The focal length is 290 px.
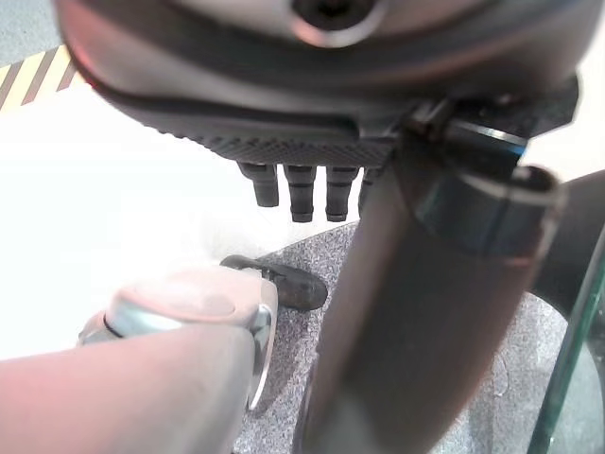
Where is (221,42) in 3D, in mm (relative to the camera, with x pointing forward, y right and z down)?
(46, -15, -31)

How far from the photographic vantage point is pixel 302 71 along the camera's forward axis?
0.161 ft

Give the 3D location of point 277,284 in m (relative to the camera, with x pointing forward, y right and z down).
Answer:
(0.511, -0.071, 0.080)

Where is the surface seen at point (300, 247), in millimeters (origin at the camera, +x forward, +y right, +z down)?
(559, -33, 16)

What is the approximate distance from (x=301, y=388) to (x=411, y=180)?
0.567 m

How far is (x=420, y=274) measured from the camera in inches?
2.52

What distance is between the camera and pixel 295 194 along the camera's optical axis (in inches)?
7.79

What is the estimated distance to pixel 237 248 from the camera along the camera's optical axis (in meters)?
0.546

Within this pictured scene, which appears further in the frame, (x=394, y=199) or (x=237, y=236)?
(x=237, y=236)

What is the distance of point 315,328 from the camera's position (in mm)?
555

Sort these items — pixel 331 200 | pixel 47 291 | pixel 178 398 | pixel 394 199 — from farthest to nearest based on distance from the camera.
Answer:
pixel 47 291 → pixel 331 200 → pixel 178 398 → pixel 394 199

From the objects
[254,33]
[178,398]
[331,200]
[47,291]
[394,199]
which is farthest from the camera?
[47,291]

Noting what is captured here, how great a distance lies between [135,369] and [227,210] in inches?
17.95

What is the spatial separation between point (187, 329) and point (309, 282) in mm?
380

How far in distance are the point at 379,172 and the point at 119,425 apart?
0.110 meters

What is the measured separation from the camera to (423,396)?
0.074m

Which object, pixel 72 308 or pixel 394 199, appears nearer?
pixel 394 199

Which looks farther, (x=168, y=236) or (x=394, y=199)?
(x=168, y=236)

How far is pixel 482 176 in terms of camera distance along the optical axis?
0.182 feet

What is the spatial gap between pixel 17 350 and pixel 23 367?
1.918ft

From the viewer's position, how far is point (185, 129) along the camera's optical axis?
66mm

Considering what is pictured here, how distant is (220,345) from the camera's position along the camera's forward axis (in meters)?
0.168
